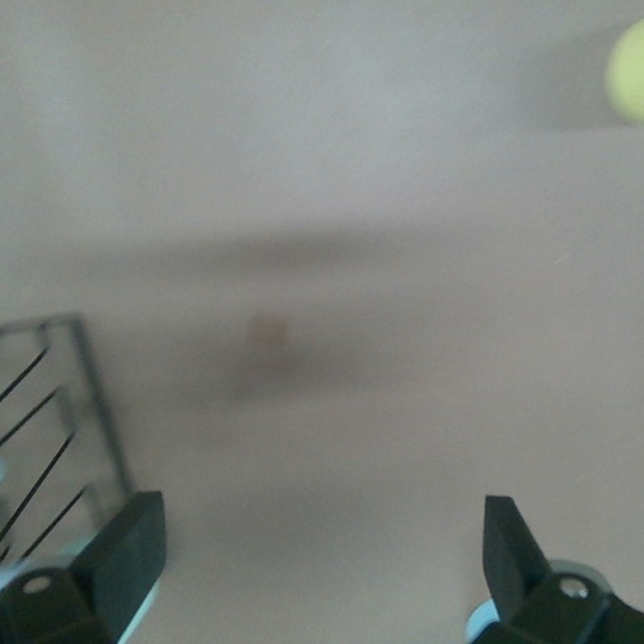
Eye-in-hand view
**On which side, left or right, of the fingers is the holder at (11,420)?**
left

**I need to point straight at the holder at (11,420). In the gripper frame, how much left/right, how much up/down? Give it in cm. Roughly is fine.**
left 27 / down 6

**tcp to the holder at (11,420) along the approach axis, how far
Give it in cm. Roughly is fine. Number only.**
26

